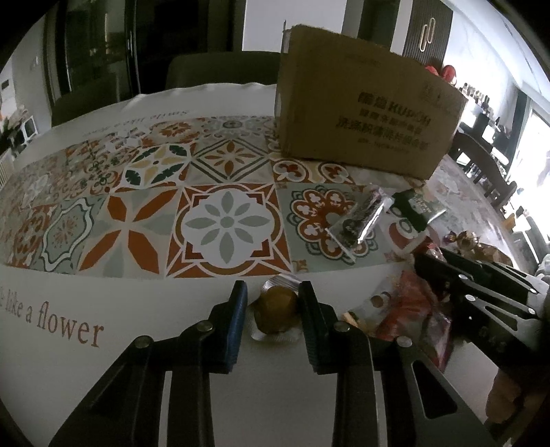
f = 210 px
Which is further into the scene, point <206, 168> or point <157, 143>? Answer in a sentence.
Between point <157, 143> and point <206, 168>, the one that lies farther from the camera is point <157, 143>.

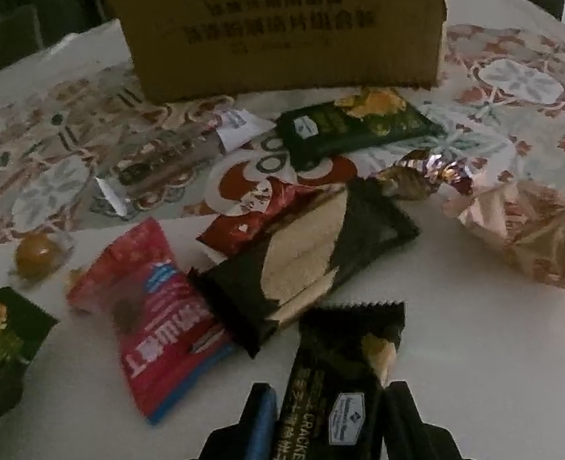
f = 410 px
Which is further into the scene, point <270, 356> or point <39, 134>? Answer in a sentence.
Between point <39, 134> and point <270, 356>, the one that lies farther from the camera is point <39, 134>.

